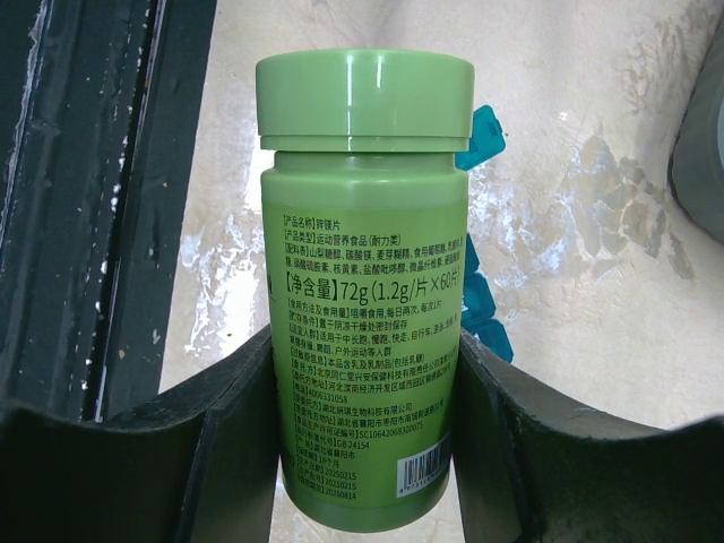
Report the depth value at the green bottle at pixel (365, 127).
3.3 in, roughly.
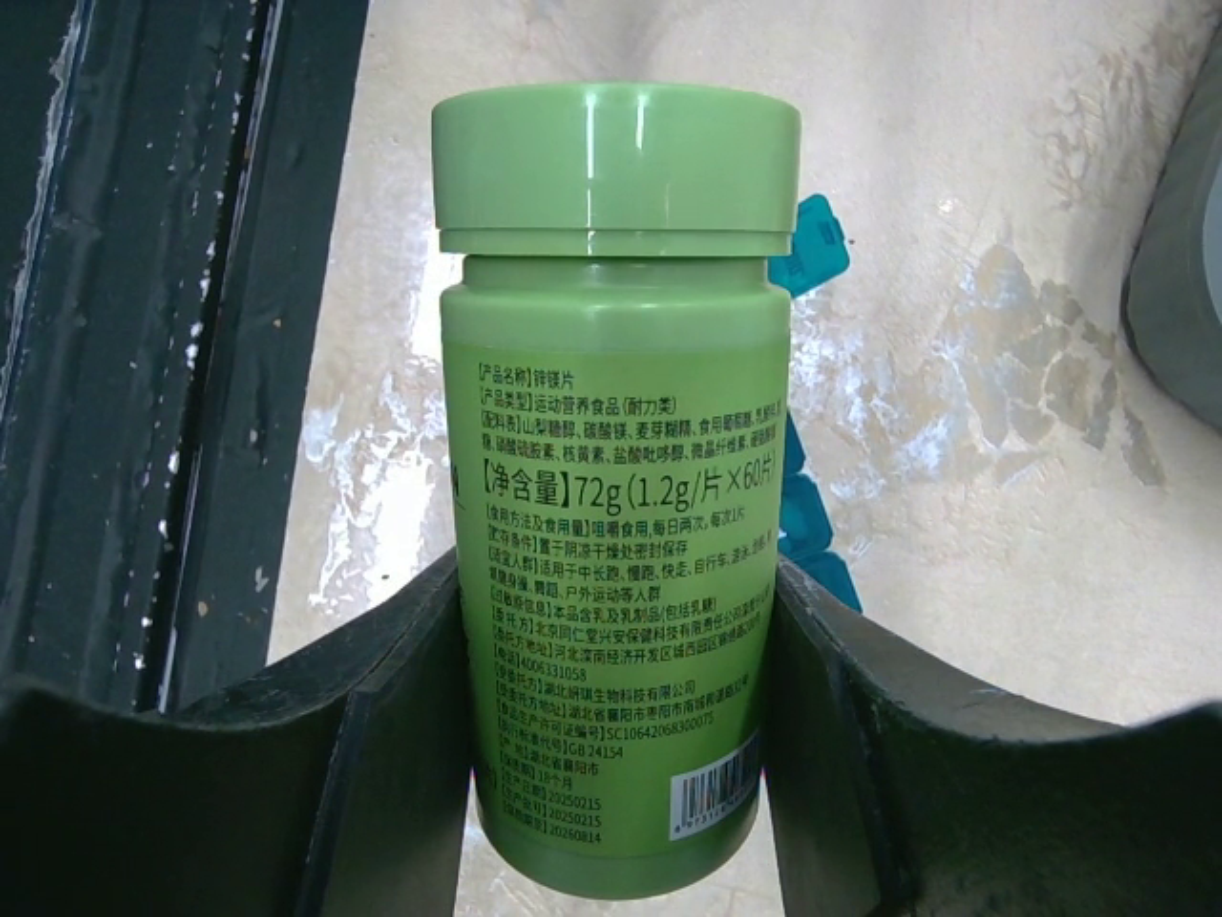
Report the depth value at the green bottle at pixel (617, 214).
3.3 in, roughly.
